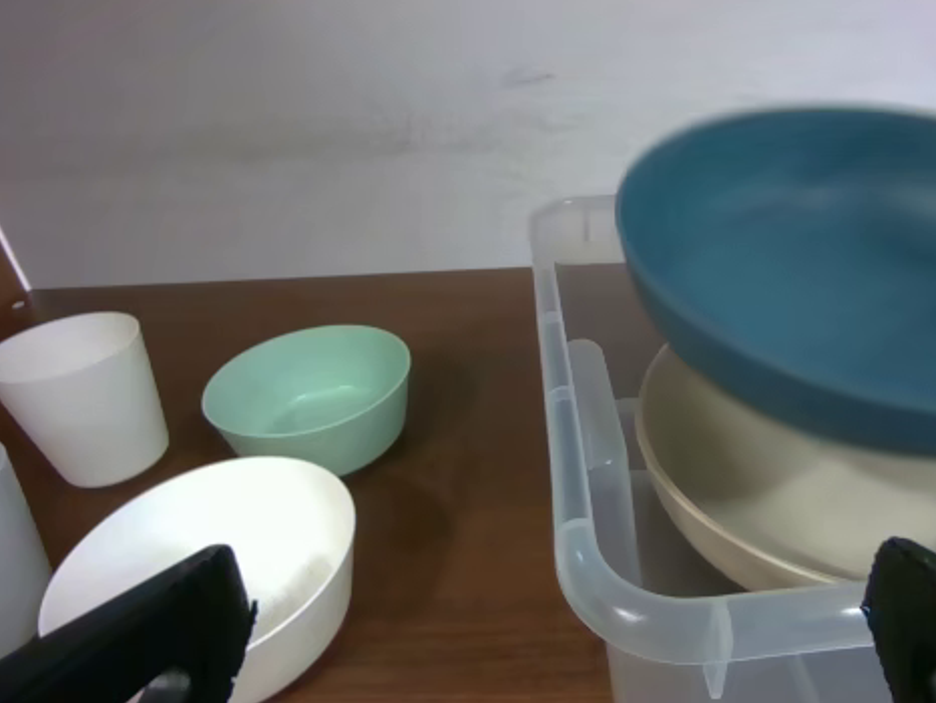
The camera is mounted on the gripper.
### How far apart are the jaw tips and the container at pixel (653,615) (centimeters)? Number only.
5.2

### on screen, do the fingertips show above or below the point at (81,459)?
below

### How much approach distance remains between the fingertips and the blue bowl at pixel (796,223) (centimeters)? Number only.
20.7

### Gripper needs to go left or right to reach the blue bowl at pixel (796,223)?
right

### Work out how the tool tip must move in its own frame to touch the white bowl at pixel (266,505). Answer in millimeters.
145 left, then 135 down, then 178 forward

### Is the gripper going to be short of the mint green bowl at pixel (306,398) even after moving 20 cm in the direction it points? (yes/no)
yes

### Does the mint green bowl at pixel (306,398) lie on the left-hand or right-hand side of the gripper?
left

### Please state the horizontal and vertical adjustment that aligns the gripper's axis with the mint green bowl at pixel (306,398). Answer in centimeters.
17.2 left, then 14.9 down

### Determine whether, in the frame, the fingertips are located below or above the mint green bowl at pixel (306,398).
below

